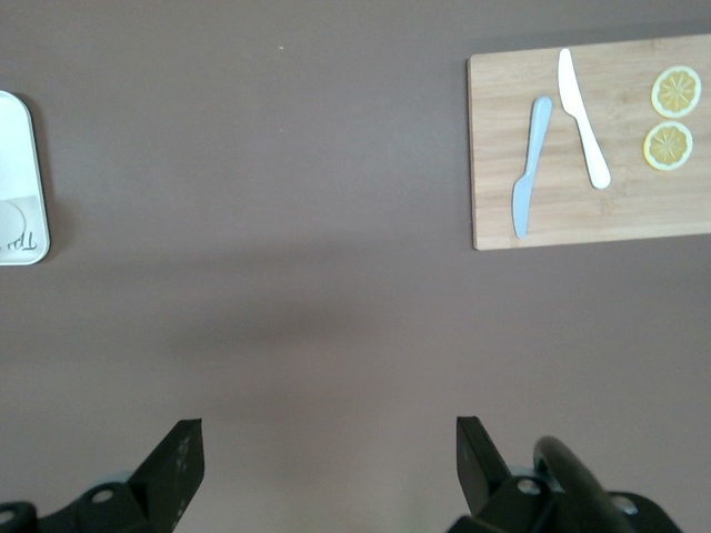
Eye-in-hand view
How far away from the viewer does the spot at pixel (661,61) sit? Don't use digits. -> fifty-one centimetres
What is the direct line distance between the spot at pixel (489,420) and the spot at pixel (534,27)? Don't use digits. -> fifty-two centimetres
Is the spot at pixel (534,27) nearer the camera than the spot at pixel (489,420) is? (Y/N) -> Y
How far off is the spot at pixel (221,248) from whoever took this picture? Don't use digits. -> fifty-seven centimetres
How far from the camera would you say the spot at pixel (660,269) is? Don't use digits. -> fifty-seven centimetres
